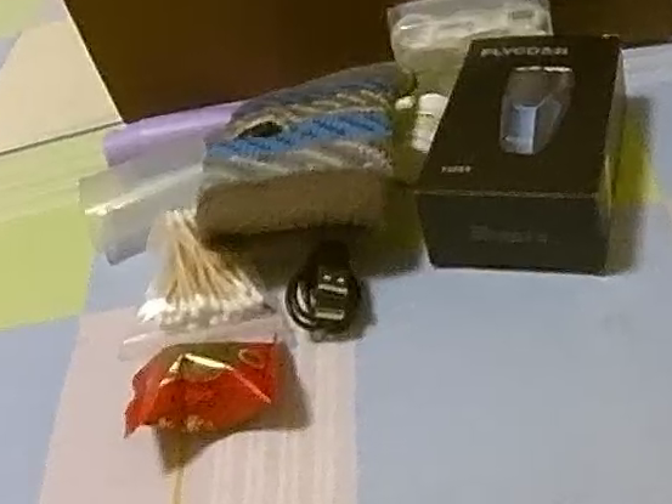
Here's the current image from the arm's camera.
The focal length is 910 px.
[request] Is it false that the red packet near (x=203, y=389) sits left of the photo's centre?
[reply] no
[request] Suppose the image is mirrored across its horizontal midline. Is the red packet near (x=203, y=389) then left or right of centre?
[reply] left
